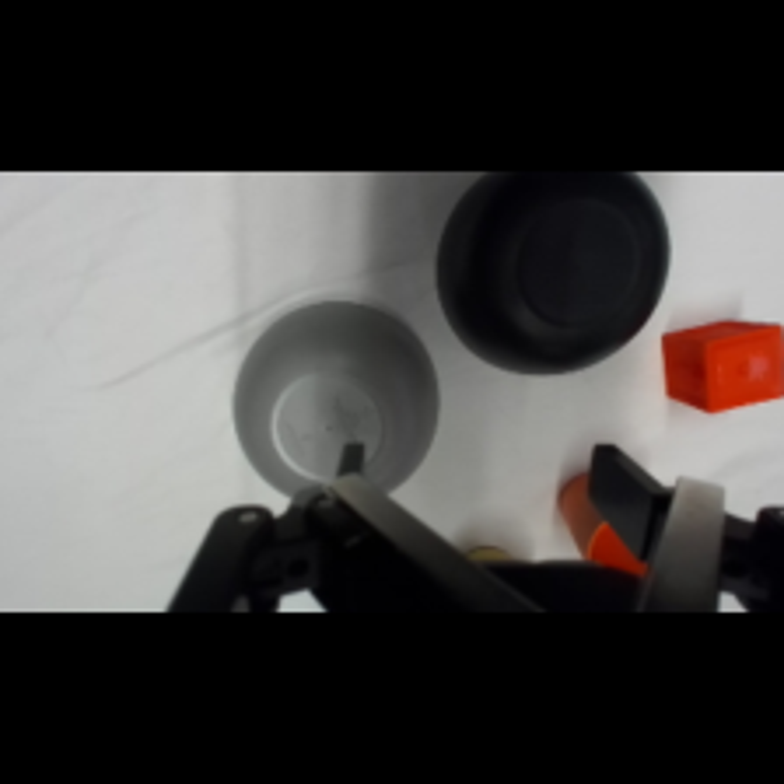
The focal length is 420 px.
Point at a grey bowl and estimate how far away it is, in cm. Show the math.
Location: (327, 376)
Opposite edges: (236, 397), (439, 397)
Span in pixels = 439 − 236 = 203 px
Physical span ≈ 15.8 cm
Distance from the camera = focal length × physical span ÷ span in pixels = 420 × 15.8 ÷ 203 = 32.7 cm
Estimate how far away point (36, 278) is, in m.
0.34
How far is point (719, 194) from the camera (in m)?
0.34
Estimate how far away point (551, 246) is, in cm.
28.6
